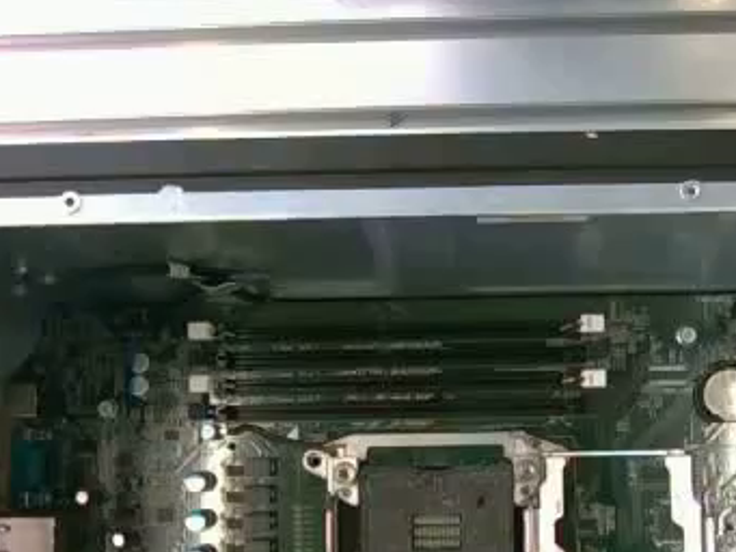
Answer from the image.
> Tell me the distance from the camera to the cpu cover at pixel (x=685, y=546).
312 millimeters from the camera.
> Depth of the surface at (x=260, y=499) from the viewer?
Somewhere near 320 millimeters.
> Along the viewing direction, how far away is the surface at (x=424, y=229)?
The surface at (x=424, y=229) sits about 241 millimeters away.
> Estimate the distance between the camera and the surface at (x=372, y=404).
About 331 millimeters.
